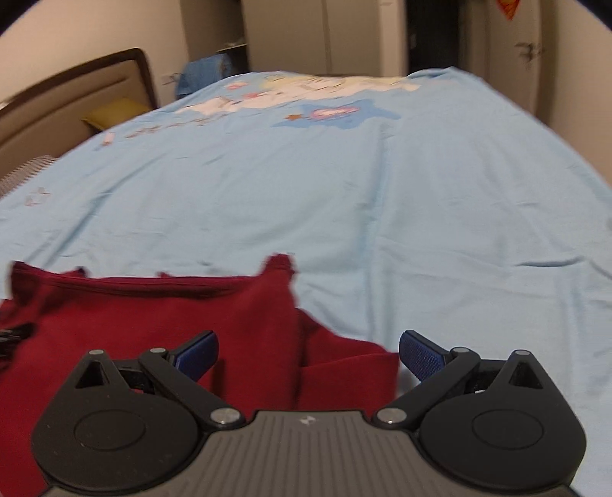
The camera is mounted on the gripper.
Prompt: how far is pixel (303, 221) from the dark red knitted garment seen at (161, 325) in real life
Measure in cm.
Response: 16.9

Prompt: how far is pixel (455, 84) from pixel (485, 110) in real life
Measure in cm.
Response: 37.7

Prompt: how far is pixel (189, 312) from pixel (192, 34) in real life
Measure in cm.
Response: 316.3

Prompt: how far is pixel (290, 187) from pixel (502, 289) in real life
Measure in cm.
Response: 26.1

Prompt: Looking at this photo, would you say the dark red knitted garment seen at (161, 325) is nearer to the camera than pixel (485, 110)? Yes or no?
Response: yes

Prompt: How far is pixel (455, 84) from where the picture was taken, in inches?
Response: 30.1

